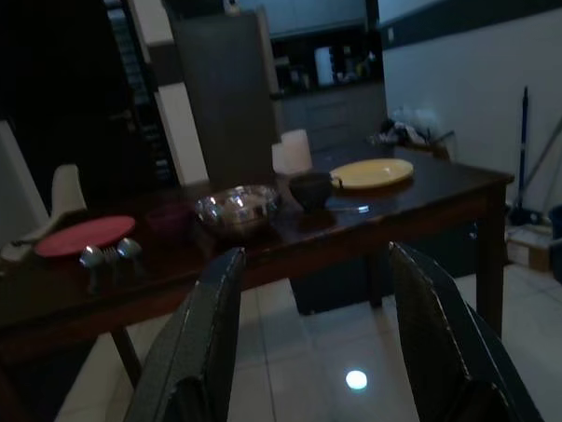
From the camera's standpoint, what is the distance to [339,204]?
79.1 cm

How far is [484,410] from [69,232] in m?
1.038

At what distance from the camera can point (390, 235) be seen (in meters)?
0.694

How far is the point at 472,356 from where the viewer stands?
69 millimetres

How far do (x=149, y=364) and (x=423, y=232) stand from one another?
2.321 ft

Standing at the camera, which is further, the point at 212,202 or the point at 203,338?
the point at 212,202

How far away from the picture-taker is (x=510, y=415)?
0.208 feet

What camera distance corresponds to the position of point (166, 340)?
2.94 inches

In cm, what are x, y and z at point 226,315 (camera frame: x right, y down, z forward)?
(-1.2, 2.2, 8.2)

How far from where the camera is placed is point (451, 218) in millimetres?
725

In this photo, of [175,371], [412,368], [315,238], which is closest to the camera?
[175,371]

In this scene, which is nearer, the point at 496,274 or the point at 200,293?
the point at 200,293

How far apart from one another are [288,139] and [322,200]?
400mm

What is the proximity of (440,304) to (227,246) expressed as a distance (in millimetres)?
637

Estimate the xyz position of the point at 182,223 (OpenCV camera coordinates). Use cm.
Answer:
(-18.9, 2.3, 73.8)

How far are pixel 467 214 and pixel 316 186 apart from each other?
296 millimetres

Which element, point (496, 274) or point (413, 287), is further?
point (496, 274)

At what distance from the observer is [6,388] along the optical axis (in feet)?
2.030

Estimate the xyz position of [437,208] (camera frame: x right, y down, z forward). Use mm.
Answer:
(290, -5, 709)

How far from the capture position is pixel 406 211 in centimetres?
69.0

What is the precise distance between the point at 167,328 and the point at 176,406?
0.064 feet

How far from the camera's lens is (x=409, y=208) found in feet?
2.284

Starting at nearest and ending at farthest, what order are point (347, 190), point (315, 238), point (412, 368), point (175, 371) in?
point (175, 371)
point (412, 368)
point (315, 238)
point (347, 190)
